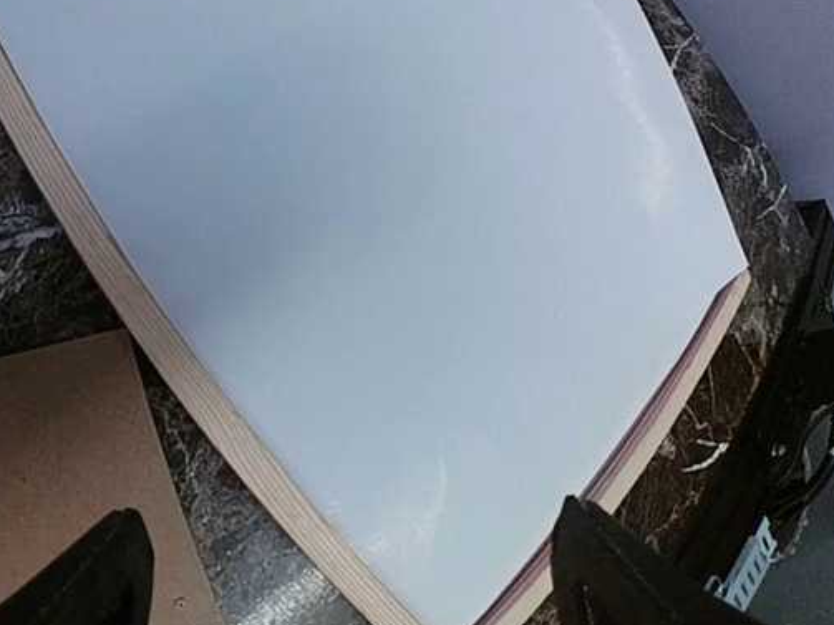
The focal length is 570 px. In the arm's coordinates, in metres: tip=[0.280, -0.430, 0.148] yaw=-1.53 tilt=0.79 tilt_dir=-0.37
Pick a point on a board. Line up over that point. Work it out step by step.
Board: pixel (352, 126)
Spot straight below the gripper: (238, 473)
Error right in the image ≈ 0.051 m
Error up in the image ≈ 0.150 m
Image right, in the arm's axes = (cos(yaw), sin(yaw)) = (cos(-1.53), sin(-1.53)) = (0.041, -0.999)
Image up, in the arm's axes = (-sin(yaw), cos(yaw)) = (0.999, 0.041)
Move = error right * image right + error up * image up = 0.051 * (0.041, -0.999) + 0.150 * (0.999, 0.041) = (0.152, -0.045) m
New position = tip + move = (0.280, -0.430) + (0.152, -0.045) = (0.432, -0.475) m
Length of the move = sqrt(0.152^2 + (-0.045)^2) = 0.159 m
Lined up already (within 0.02 m)? 0.159 >= 0.02, so no
